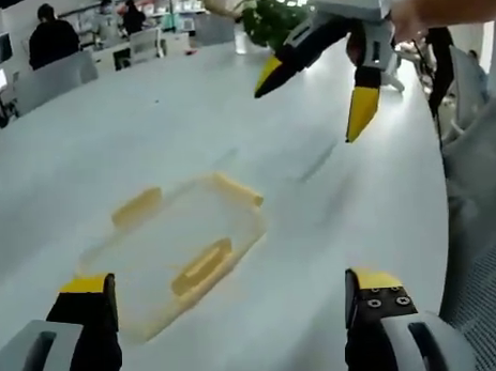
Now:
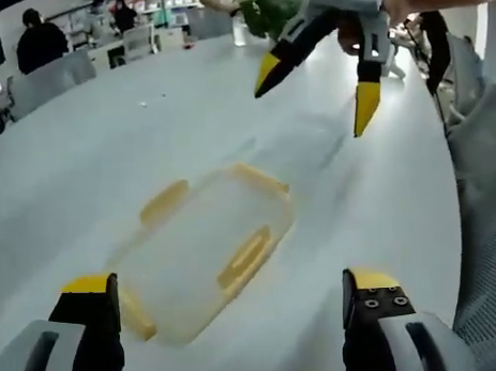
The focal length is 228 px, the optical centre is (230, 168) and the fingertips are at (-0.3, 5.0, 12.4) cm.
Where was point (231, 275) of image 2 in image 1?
[186, 284]
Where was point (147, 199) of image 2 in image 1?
[121, 203]
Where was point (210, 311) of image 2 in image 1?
[168, 314]
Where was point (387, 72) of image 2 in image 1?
[386, 81]
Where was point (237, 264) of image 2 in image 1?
[191, 274]
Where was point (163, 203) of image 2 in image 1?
[137, 208]
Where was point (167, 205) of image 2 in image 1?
[142, 210]
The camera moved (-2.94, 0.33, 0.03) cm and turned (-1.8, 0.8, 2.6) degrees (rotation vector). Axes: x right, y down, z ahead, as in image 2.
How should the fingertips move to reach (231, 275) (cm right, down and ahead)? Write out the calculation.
In image 1: (186, 284)
Lens distortion: too large to triangulate
Estimated depth: about 14.9 cm
Right of the camera: about 0.1 cm
Down from the camera: about 7.6 cm
From the fingertips = (right, down, depth) - fingertips = (0.1, 7.6, 14.9) - (-0.3, 5.0, 12.4) = (0.4, 2.6, 2.5) cm
Between the fingers? no
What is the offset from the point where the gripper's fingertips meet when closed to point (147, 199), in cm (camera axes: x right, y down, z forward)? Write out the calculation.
In image 1: (121, 203)
Lens distortion: too large to triangulate
Estimated depth: about 25.0 cm
Right of the camera: about -9.7 cm
Down from the camera: about 3.6 cm
From the fingertips = (right, down, depth) - fingertips = (-9.7, 3.6, 25.0) - (-0.3, 5.0, 12.4) = (-9.4, -1.4, 12.6) cm
Between the fingers? no
